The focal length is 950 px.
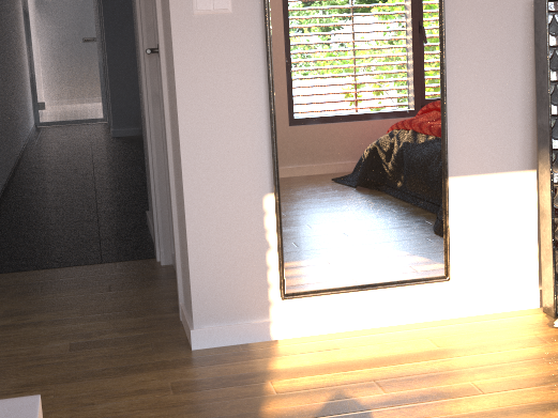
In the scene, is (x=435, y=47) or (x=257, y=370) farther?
(x=435, y=47)

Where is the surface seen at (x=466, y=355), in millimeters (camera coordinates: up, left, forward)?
(-522, -667, 3362)

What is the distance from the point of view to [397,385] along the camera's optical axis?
3.13m

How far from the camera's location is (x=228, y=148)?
11.4 ft

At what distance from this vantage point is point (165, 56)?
371 centimetres

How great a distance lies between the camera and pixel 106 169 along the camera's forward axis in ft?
27.4

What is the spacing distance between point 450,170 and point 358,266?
52cm

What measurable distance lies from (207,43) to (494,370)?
1.52 m

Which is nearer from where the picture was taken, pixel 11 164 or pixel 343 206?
pixel 343 206

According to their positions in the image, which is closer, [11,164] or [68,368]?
[68,368]

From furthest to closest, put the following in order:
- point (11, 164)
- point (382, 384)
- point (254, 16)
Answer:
point (11, 164), point (254, 16), point (382, 384)

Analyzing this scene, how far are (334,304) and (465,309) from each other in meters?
0.54

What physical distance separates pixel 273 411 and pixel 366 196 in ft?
3.26

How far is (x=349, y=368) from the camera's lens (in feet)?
10.8

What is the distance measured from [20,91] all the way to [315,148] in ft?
24.6

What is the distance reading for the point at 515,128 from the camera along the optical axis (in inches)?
146

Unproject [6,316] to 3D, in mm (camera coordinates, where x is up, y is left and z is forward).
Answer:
(-469, 1179, 4142)

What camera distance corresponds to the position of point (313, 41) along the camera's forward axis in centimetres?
346

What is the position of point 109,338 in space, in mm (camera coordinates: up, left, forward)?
(-514, 670, 3778)

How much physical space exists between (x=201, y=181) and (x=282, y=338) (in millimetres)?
688

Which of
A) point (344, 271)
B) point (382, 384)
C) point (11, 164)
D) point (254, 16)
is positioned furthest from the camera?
point (11, 164)

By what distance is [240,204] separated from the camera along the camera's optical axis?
3.53m

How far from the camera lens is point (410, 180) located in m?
3.64
